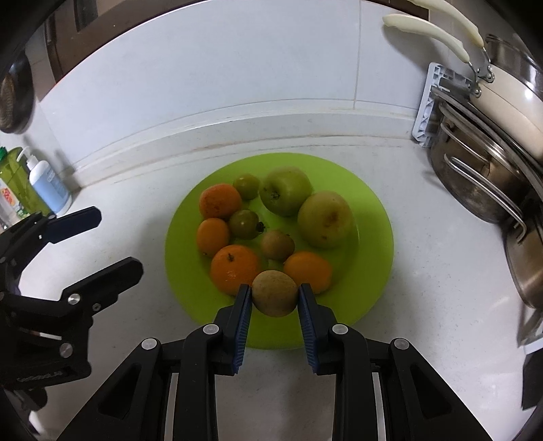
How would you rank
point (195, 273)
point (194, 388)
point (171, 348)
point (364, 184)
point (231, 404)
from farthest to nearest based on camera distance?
point (364, 184)
point (195, 273)
point (231, 404)
point (171, 348)
point (194, 388)

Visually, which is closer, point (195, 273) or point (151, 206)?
point (195, 273)

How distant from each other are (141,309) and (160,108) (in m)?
0.288

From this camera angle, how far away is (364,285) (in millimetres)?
152

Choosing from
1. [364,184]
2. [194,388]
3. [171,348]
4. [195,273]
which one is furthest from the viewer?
[364,184]

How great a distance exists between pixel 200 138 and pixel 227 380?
1.061ft

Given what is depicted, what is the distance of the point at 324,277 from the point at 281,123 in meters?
0.247

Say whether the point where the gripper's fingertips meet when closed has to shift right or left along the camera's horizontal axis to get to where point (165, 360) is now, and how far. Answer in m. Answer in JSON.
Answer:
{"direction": "left", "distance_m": 0.043}

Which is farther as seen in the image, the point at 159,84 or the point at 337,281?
the point at 159,84

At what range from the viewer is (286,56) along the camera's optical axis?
0.692 feet

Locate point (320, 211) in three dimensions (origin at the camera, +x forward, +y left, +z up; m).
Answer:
(0.157, -0.035, 0.017)

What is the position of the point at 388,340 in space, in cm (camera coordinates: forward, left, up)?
(13.8, -9.4, -8.8)

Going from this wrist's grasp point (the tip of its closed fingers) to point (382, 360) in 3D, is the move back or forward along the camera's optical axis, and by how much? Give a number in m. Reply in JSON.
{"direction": "back", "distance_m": 0.068}

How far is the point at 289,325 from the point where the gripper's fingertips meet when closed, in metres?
0.035

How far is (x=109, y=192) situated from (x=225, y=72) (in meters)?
0.280

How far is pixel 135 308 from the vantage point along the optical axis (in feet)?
0.549

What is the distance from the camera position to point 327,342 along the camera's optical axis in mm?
72

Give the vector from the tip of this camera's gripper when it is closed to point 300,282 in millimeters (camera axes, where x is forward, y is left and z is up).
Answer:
(20, -18, 0)

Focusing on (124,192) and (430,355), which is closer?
(430,355)

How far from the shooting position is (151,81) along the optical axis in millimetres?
208

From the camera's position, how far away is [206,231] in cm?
17.6

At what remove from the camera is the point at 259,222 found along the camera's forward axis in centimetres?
18.7

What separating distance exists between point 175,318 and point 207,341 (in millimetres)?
118

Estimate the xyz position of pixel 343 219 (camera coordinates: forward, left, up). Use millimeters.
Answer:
(155, -53, 11)

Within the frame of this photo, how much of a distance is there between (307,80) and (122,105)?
298 mm

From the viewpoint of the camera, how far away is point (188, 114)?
0.885 ft

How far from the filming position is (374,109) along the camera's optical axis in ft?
0.908
